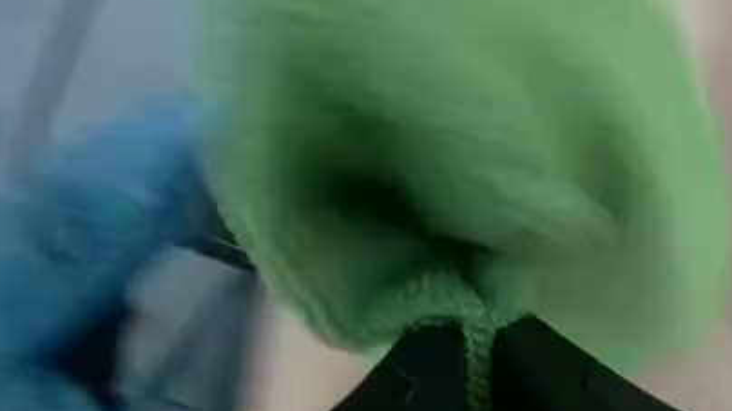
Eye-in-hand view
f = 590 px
### How far off is pixel (481, 384) from whoever took this picture?
Approximately 3.6 inches.

### Out of pixel (714, 410) and pixel (269, 332), which is closer in?
Pixel (714, 410), by the look of it.

### For this photo, is pixel (296, 401) or pixel (443, 339) closer to the camera?
It's pixel (443, 339).

### Find the depth of pixel (577, 353).
Maybe 3.0 inches.

### I'd like to know the distance between pixel (296, 401) and pixel (258, 382).
1.0 inches or so.

